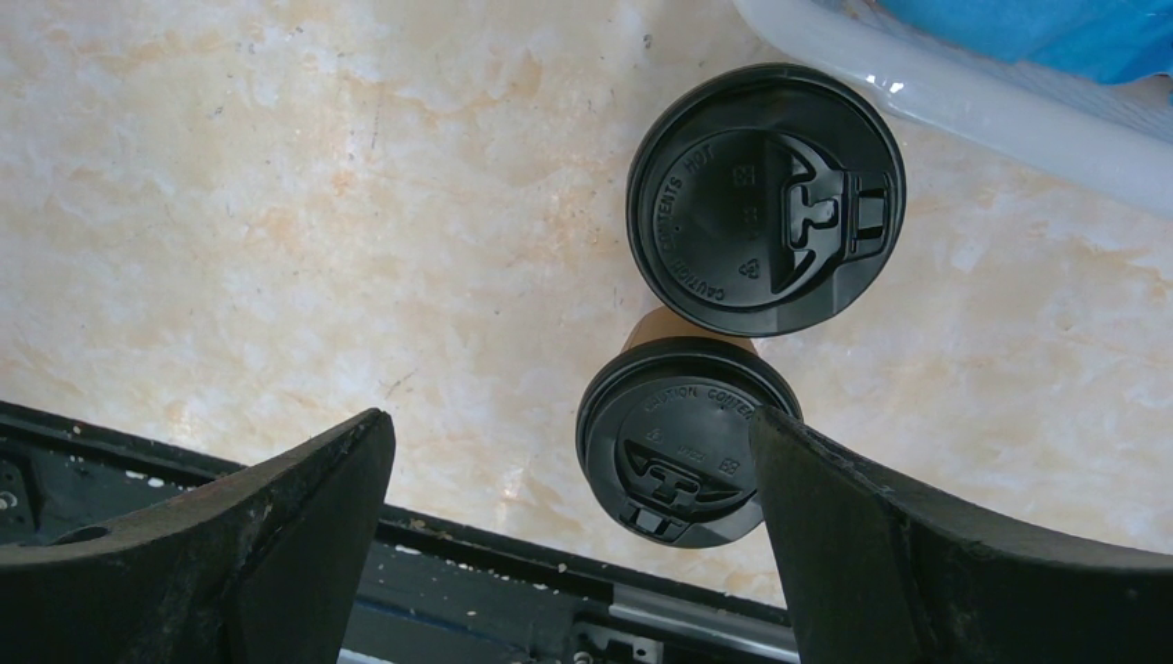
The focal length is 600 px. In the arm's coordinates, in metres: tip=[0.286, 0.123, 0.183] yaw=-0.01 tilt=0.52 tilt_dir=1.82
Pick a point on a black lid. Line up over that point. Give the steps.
Black lid: pixel (768, 166)
Where the gripper would land: (626, 259)
Offset right in the image ≈ 0.050 m
Offset up in the image ≈ 0.056 m
Image right, in the arm's axes = (cos(yaw), sin(yaw)) = (cos(-0.01), sin(-0.01)) = (1.000, -0.010)
Image up, in the arm's axes = (-sin(yaw), cos(yaw)) = (0.010, 1.000)
Move = offset right × image right + offset up × image up = 0.050 × (1.000, -0.010) + 0.056 × (0.010, 1.000) = (0.051, 0.056) m
Target = tip + move = (0.286, 0.123) + (0.051, 0.056) = (0.337, 0.179) m
Length of the move = √(0.051² + 0.056²) = 0.076 m
Lined up to begin with (within 0.02 m)? 0.076 ≥ 0.02, so no
